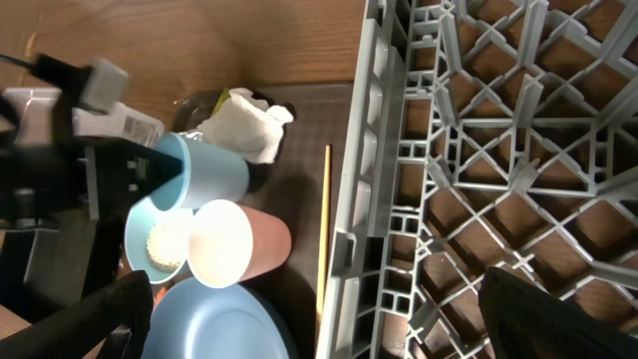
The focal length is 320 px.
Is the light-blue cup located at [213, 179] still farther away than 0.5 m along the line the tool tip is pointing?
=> No.
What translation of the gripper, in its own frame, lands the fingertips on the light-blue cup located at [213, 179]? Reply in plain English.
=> Measured from the fingertips in the gripper frame, the light-blue cup located at [213, 179] lies 0.103 m to the left, 0.064 m down and 0.220 m forward.
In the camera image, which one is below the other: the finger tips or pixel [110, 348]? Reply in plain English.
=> Pixel [110, 348] appears below the finger tips in the camera image.
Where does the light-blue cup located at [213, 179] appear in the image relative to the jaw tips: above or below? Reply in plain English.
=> The light-blue cup located at [213, 179] appears above the jaw tips in the image.
